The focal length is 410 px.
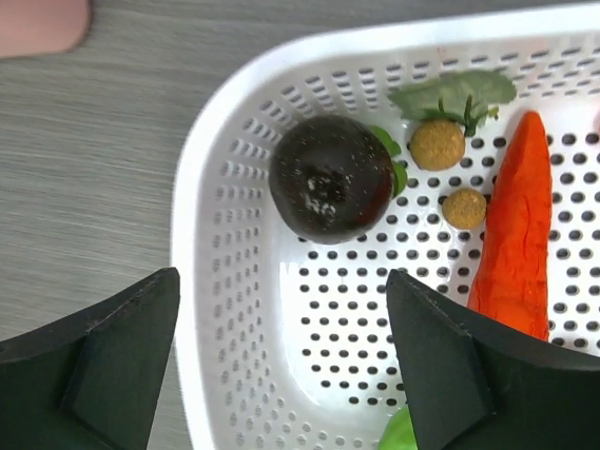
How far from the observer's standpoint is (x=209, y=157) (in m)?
0.173

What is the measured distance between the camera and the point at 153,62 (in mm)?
257

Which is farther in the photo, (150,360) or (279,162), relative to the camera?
(279,162)

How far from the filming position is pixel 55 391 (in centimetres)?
7.0

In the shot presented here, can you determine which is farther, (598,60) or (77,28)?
(77,28)

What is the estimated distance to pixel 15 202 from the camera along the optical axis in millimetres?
282

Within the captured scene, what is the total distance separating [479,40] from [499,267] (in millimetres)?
110

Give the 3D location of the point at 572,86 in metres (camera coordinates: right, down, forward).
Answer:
(0.134, -0.068, 0.206)

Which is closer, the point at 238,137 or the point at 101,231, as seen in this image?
the point at 238,137

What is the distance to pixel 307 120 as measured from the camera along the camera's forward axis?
20.7 centimetres

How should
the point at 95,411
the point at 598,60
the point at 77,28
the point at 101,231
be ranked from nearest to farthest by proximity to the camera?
1. the point at 95,411
2. the point at 598,60
3. the point at 77,28
4. the point at 101,231

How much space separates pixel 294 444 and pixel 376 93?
200mm

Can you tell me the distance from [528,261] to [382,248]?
7.7 centimetres

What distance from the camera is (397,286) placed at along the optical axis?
0.450 feet

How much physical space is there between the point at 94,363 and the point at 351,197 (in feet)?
0.439

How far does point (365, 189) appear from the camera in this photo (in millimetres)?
193

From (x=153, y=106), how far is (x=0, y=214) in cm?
14.0

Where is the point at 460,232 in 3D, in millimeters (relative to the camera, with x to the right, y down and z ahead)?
(93, 4, 243)

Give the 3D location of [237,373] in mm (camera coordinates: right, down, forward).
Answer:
(-33, 79, 218)

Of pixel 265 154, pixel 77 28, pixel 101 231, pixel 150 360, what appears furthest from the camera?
pixel 101 231

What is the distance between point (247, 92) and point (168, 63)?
117mm

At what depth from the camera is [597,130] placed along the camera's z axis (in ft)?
0.743

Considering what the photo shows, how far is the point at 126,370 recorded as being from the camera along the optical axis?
0.329 feet
